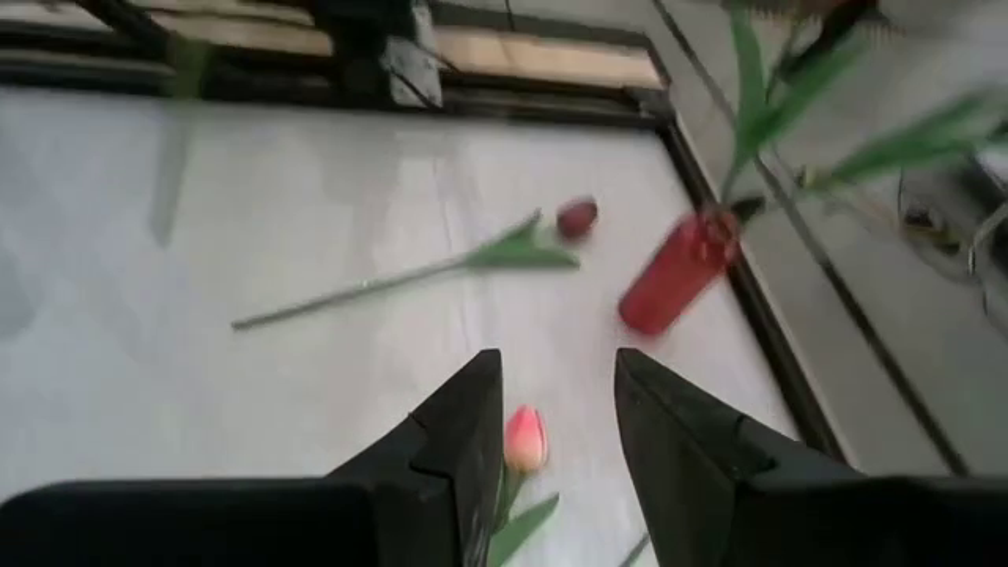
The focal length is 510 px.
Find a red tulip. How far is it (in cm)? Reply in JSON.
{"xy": [578, 213], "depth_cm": 49.4}
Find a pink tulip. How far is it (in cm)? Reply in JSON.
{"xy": [523, 432], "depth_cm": 34.8}
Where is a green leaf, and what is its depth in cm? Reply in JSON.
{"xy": [515, 533], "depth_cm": 32.4}
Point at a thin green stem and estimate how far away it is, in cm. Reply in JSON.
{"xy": [369, 285], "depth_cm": 42.5}
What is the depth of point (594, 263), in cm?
49.9
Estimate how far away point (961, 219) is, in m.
2.31
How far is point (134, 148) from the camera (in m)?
0.45
